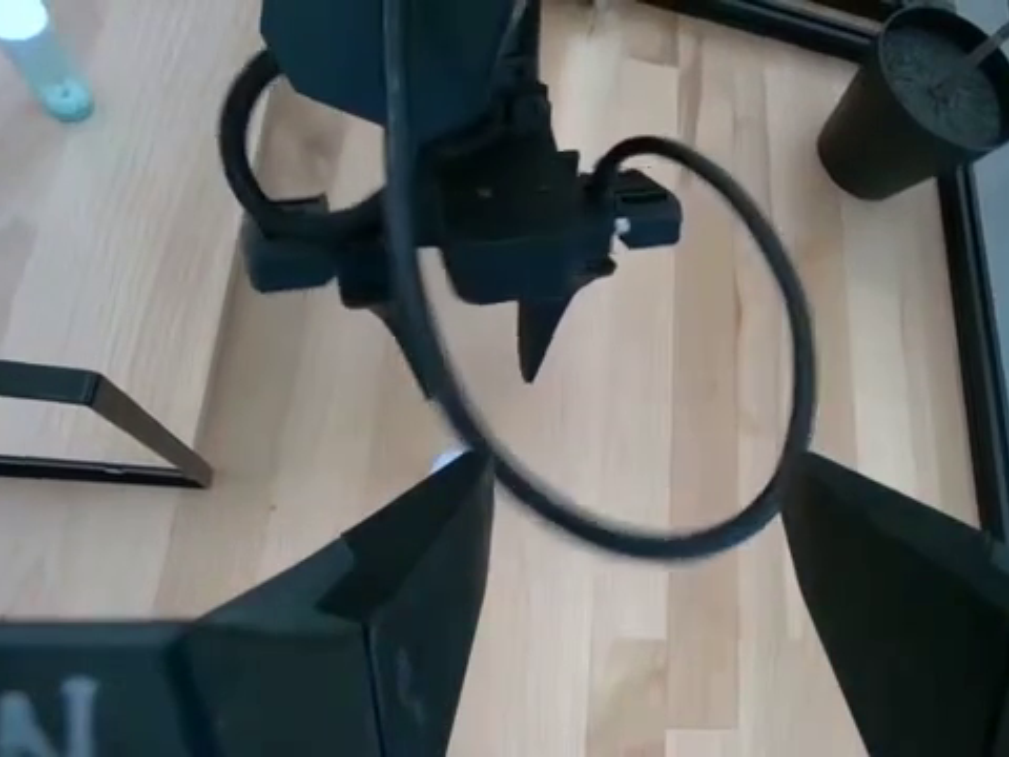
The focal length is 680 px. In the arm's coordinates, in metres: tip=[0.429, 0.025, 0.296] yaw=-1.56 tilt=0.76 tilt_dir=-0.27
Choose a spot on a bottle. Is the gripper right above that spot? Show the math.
Bottle: pixel (28, 38)
Going straight down, the gripper lands at: (454, 593)
Error right in the picture ~ -0.219 m
Error up in the picture ~ 0.228 m
Picture right, in the arm's axes = (cos(yaw), sin(yaw)) = (cos(-1.56), sin(-1.56)) = (0.011, -1.000)
Picture up, in the arm's axes = (-sin(yaw), cos(yaw)) = (1.000, 0.011)
Move = error right * picture right + error up * picture up = -0.219 * (0.011, -1.000) + 0.228 * (1.000, 0.011) = (0.226, 0.222) m
Target = tip + move = (0.429, 0.025) + (0.226, 0.222) = (0.655, 0.247) m
Length of the move = sqrt(0.226**2 + 0.222**2) = 0.317 m
Lined up (within 0.02 m)? 0.317 >= 0.02, so no
